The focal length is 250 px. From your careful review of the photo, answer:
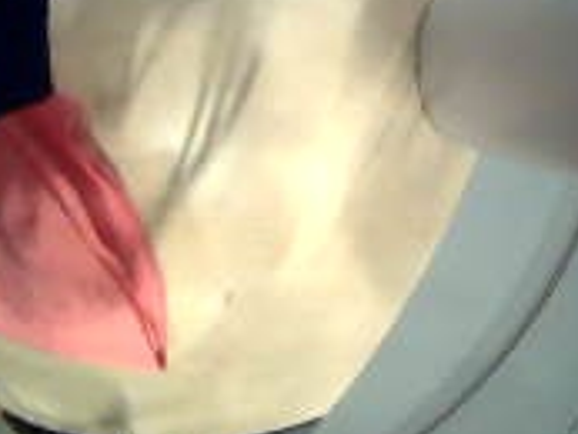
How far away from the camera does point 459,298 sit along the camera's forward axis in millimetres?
643

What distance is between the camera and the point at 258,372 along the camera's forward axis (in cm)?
26.8

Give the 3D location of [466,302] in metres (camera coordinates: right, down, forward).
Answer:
(0.506, 0.275, 0.623)

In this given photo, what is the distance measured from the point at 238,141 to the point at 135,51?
0.247 ft

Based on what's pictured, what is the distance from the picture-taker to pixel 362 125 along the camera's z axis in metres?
0.169

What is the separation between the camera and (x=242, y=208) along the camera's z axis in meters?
0.165

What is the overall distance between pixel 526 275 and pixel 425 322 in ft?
1.159

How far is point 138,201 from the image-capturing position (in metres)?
0.137

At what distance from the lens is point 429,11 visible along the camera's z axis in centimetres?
13.3

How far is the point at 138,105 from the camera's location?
11.3 centimetres

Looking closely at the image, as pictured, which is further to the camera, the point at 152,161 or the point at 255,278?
the point at 255,278

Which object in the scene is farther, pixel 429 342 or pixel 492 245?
pixel 429 342

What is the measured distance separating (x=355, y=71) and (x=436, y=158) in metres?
0.134

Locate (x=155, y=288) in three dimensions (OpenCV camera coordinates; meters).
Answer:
(-0.080, 0.045, 0.143)

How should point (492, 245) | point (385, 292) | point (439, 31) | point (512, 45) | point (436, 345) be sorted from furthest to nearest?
point (436, 345)
point (492, 245)
point (385, 292)
point (439, 31)
point (512, 45)

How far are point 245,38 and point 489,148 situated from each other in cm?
19.9

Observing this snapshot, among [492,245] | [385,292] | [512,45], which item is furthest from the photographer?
[492,245]

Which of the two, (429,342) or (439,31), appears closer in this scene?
(439,31)

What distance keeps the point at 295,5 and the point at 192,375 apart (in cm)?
32.0

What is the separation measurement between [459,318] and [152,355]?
0.791m

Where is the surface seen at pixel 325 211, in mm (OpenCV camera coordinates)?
(28, -3, 194)

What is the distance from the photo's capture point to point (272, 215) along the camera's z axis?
0.578 feet

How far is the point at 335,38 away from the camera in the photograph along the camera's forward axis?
0.427 ft
